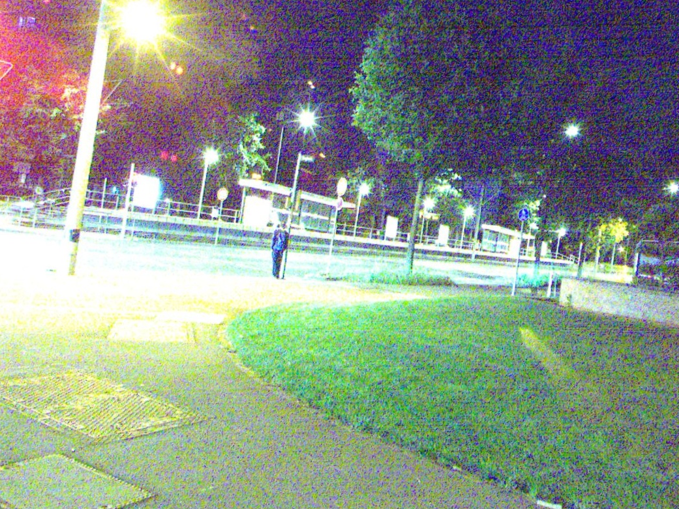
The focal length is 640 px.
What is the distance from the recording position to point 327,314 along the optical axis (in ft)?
31.4

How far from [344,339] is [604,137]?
128ft

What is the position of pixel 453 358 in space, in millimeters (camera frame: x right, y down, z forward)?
(1136, 989, 6300)

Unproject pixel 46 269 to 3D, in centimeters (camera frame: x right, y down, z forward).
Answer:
(-687, 34, 1591)

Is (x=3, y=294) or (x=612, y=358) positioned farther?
(x=3, y=294)

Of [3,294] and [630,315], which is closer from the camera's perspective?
[630,315]

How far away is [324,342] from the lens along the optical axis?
7342 millimetres

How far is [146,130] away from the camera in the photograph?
238ft

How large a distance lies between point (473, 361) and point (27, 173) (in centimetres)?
6580

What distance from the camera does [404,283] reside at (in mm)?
22715

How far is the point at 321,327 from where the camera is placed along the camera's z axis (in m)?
8.32

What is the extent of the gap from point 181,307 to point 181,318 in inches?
41.3

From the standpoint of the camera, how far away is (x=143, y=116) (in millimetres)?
72080

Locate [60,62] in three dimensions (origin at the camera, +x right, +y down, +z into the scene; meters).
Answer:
(-19.38, -13.00, 46.91)

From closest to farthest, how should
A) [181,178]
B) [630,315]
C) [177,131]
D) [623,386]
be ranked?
[623,386] → [630,315] → [177,131] → [181,178]

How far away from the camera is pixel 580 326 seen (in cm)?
696

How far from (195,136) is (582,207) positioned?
33.7 meters

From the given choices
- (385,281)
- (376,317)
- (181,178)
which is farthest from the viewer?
(181,178)

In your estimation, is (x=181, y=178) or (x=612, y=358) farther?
(x=181, y=178)

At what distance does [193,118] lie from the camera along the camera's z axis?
190 ft

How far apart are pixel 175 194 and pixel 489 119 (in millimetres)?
49247

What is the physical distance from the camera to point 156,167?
7498 cm

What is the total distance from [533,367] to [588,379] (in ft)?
1.71
